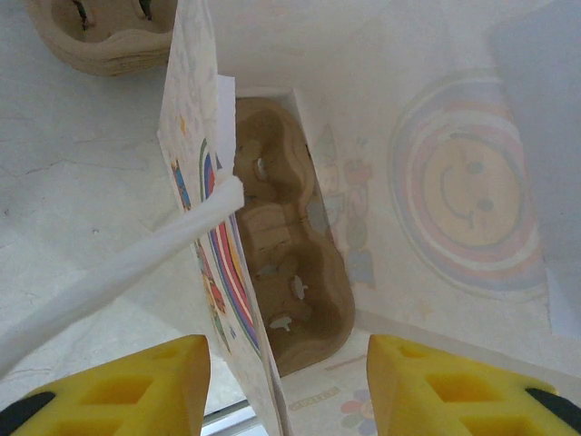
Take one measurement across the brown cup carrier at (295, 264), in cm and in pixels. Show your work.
Physical size ~ 21.7 cm
Opposite edges: (248, 99), (322, 359)
Size in pixels = sqrt((322 - 248)**2 + (359 - 99)**2) = 270 px
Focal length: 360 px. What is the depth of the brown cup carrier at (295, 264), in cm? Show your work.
Distance = focal length * physical size / size in pixels = 360 * 21.7 / 270 = 28.9 cm
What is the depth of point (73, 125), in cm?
28.0
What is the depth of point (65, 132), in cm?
27.8
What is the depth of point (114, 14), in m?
0.268
